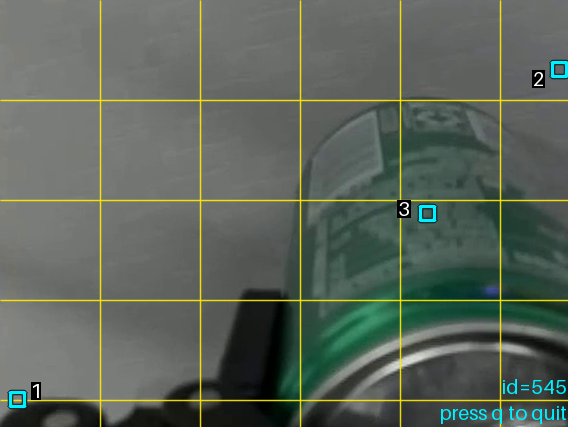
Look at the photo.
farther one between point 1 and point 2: point 1
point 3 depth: 14.7 centimeters
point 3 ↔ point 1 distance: 20.5 centimeters
